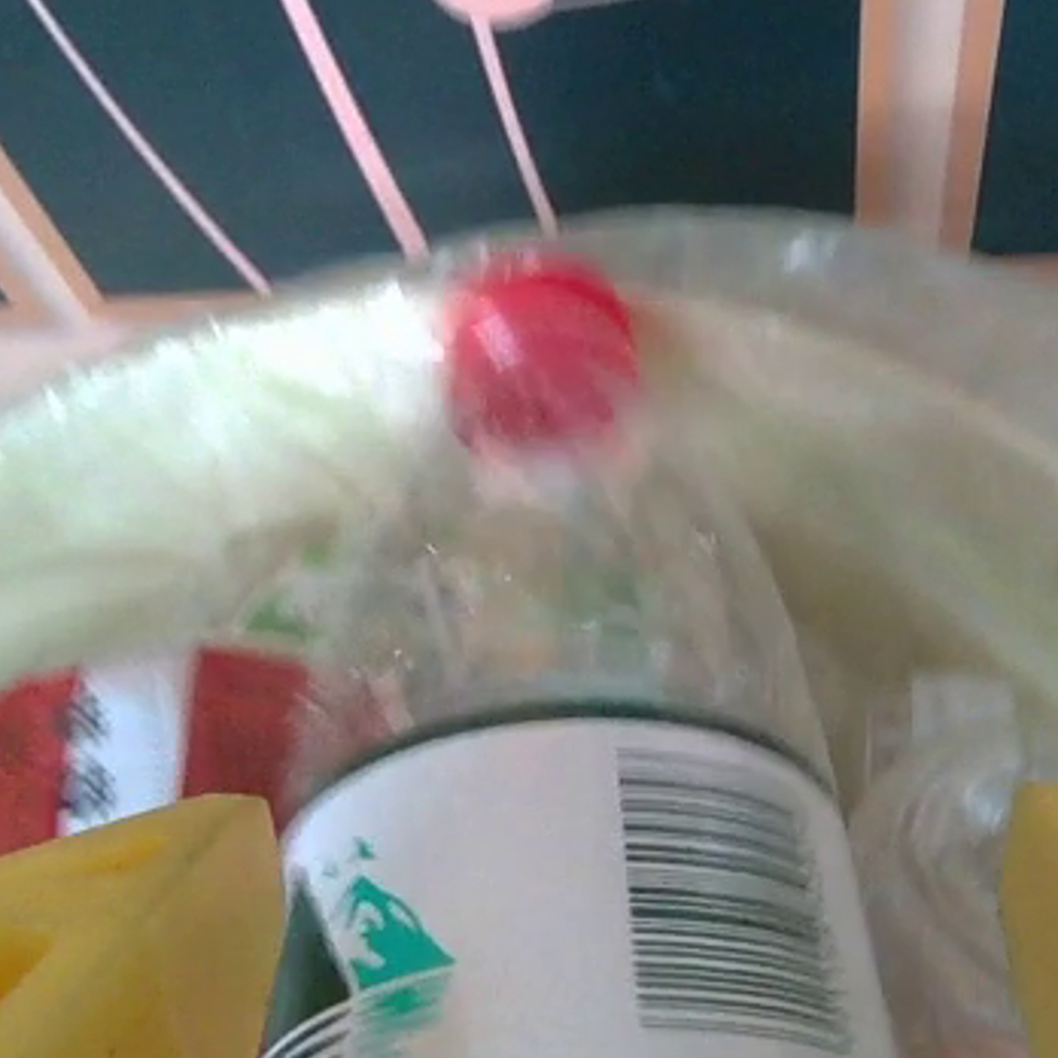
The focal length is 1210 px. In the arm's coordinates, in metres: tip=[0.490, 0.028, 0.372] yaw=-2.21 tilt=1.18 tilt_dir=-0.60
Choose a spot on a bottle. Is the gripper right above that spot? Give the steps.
Bottle: pixel (576, 913)
Going straight down, the gripper lands at: (675, 970)
Offset right in the picture ~ -0.011 m
Offset up in the picture ~ 0.006 m
Picture right, in the arm's axes = (cos(yaw), sin(yaw)) = (cos(-2.21), sin(-2.21)) = (-0.597, -0.803)
Picture up, in the arm's axes = (-sin(yaw), cos(yaw)) = (0.803, -0.597)
Move = offset right * picture right + offset up * picture up = -0.011 * (-0.597, -0.803) + 0.006 * (0.803, -0.597) = (0.011, 0.005) m
Target = tip + move = (0.490, 0.028) + (0.011, 0.005) = (0.501, 0.033) m
Distance to move = sqrt(0.011**2 + 0.005**2) = 0.012 m
Lined up (within 0.02 m)? 0.012 < 0.02, so yes
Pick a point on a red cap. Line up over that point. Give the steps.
Red cap: pixel (542, 369)
Going straight down, the gripper lands at: (675, 970)
Offset right in the picture ~ -0.019 m
Offset up in the picture ~ 0.098 m
Picture right, in the arm's axes = (cos(yaw), sin(yaw)) = (cos(-2.21), sin(-2.21)) = (-0.597, -0.803)
Picture up, in the arm's axes = (-sin(yaw), cos(yaw)) = (0.803, -0.597)
Move = offset right * picture right + offset up * picture up = -0.019 * (-0.597, -0.803) + 0.098 * (0.803, -0.597) = (0.090, -0.043) m
Target = tip + move = (0.490, 0.028) + (0.090, -0.043) = (0.580, -0.015) m
Distance to move = sqrt(0.090**2 + (-0.043)**2) = 0.100 m
Already lined up (within 0.02 m)? 0.100 >= 0.02, so no
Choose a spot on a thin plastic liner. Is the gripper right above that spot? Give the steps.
Thin plastic liner: pixel (983, 475)
Going straight down, the gripper lands at: (675, 970)
Offset right in the picture ~ 0.048 m
Offset up in the picture ~ 0.078 m
Picture right, in the arm's axes = (cos(yaw), sin(yaw)) = (cos(-2.21), sin(-2.21)) = (-0.597, -0.803)
Picture up, in the arm's axes = (-sin(yaw), cos(yaw)) = (0.803, -0.597)
Move = offset right * picture right + offset up * picture up = 0.048 * (-0.597, -0.803) + 0.078 * (0.803, -0.597) = (0.034, -0.085) m
Target = tip + move = (0.490, 0.028) + (0.034, -0.085) = (0.524, -0.057) m
Distance to move = sqrt(0.034**2 + (-0.085)**2) = 0.092 m
Lined up (within 0.02 m)? 0.092 >= 0.02, so no
